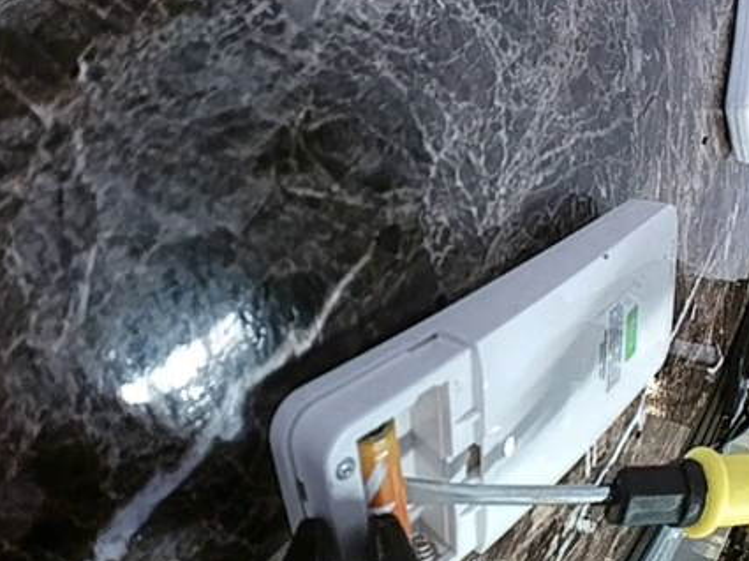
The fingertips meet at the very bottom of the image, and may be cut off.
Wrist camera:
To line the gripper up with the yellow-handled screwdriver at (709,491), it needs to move 7.0 centimeters right.
